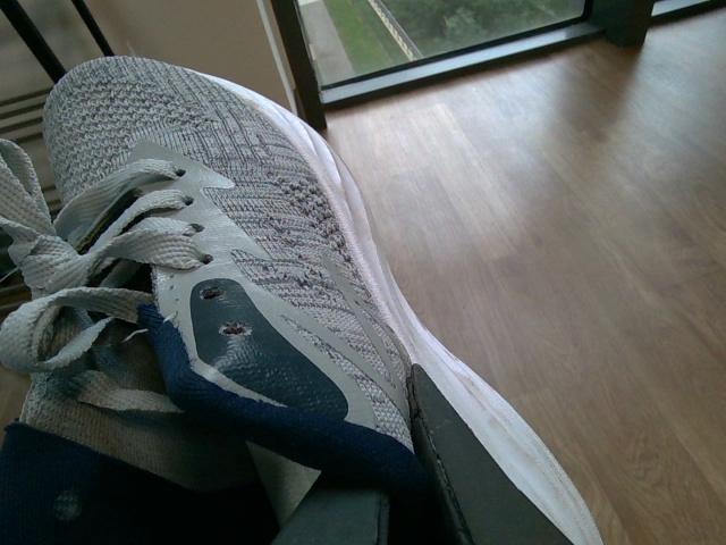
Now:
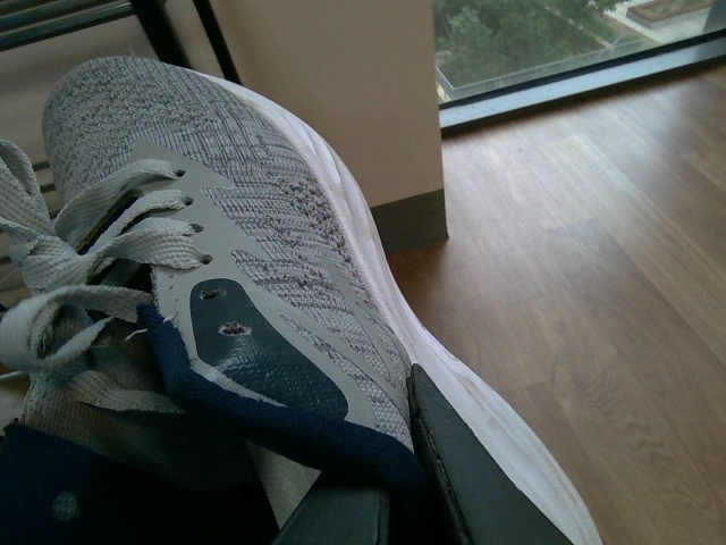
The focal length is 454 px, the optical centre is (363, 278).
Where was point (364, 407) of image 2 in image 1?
on the gripper
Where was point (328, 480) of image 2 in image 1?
on the gripper
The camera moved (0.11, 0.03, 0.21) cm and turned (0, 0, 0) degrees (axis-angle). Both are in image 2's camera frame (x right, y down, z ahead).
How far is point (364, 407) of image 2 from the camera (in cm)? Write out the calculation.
Match in image 1: it moves with the camera, so can't triangulate
Depth ≈ 7.1 cm
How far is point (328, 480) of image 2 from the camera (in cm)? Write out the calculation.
Match in image 1: it moves with the camera, so can't triangulate
Depth ≈ 6.2 cm
